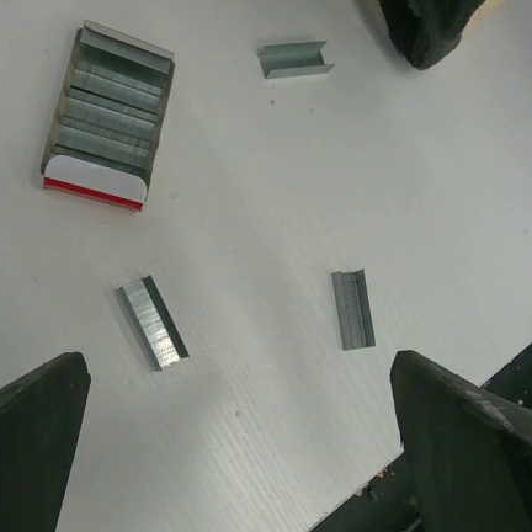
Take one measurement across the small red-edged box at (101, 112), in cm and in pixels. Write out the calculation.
True size ~ 4.1 cm
Endpoints: (58, 102), (161, 127)
Size in the image = sqrt((161 - 58)**2 + (127 - 102)**2) = 106 px
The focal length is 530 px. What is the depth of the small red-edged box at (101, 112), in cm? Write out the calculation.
Depth = focal length * true size / size in the image = 530 * 4.1 / 106 = 20.5 cm
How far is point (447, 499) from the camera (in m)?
0.11
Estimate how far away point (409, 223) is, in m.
0.27
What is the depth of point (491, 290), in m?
0.28
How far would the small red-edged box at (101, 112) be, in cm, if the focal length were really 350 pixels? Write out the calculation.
Depth = focal length * true size / size in the image = 350 * 4.1 / 106 = 13.5 cm
